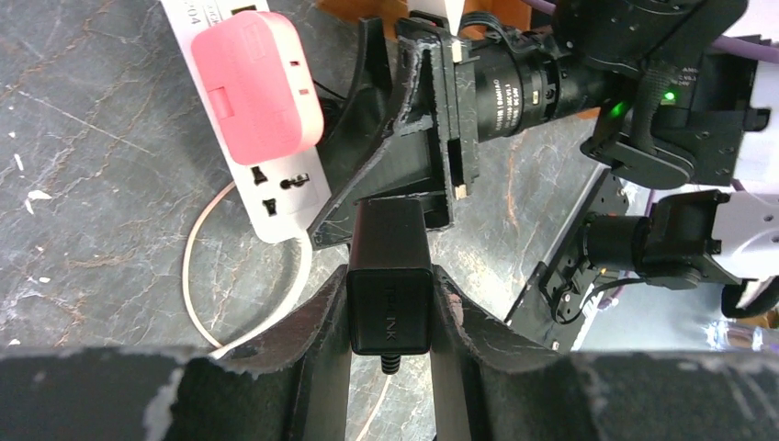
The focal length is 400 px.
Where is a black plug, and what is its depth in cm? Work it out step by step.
Location: (389, 237)
Opposite edges: (346, 282), (433, 282)
Size in pixels = 433 - 346 = 87 px
Actual size ≈ 2.6 cm
Depth = focal length × actual size / size in pixels = 400 × 2.6 / 87 = 12.0 cm
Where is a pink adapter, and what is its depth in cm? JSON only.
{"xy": [257, 83], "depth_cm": 18.4}
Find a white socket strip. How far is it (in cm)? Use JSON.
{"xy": [276, 195], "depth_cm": 22.3}
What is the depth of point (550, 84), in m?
0.22
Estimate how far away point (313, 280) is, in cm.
28.1
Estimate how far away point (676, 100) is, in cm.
21.9
